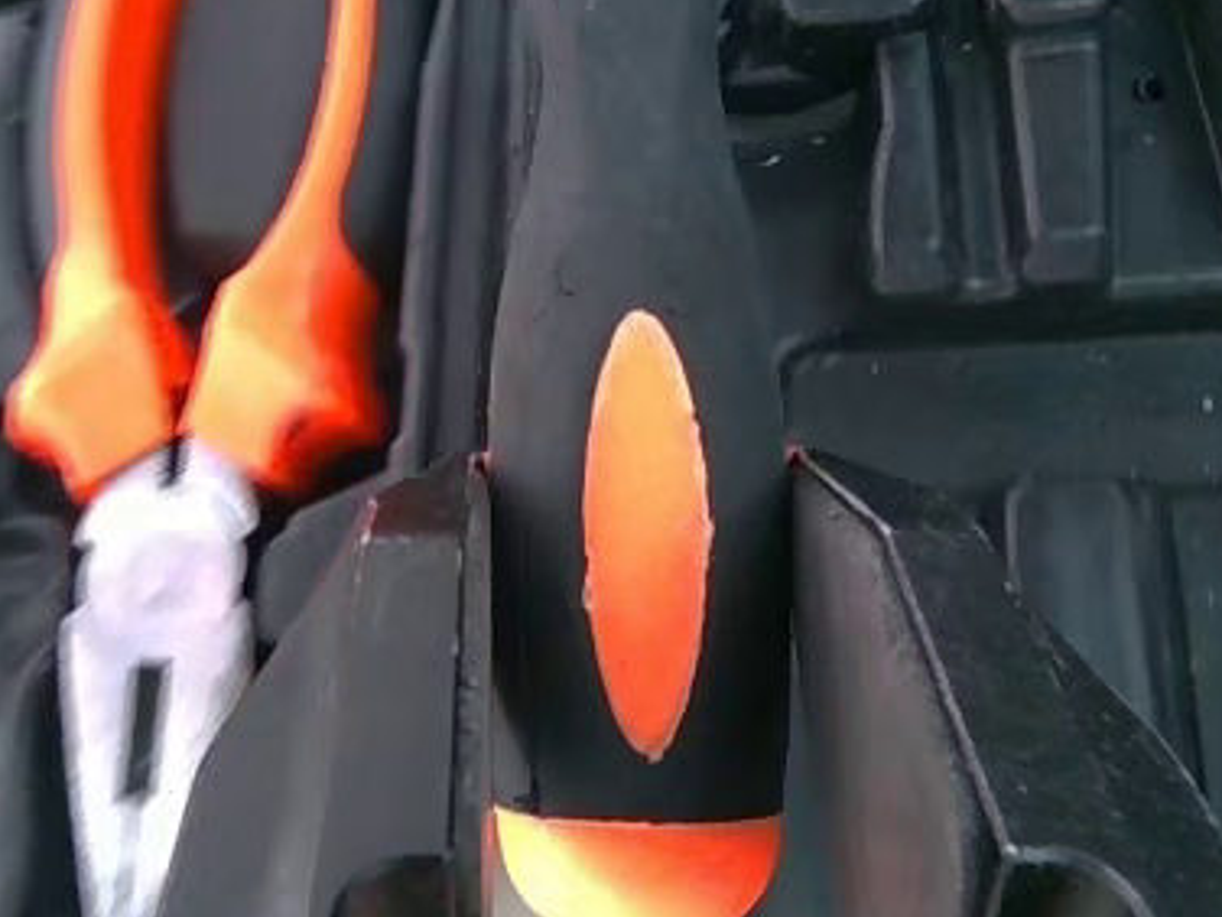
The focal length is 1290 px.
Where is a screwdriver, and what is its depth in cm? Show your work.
Pixel: (632, 460)
Opposite edges: (491, 413), (777, 408)
Size in pixels = √((777 - 491)² + (413 - 408)²) = 286 px
Real size ≈ 2.0 cm
Distance = focal length · real size / size in pixels = 1290 · 2.0 / 286 = 9.0 cm
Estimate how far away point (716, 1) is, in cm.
9.9
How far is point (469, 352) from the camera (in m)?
0.130
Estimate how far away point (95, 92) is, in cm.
15.4
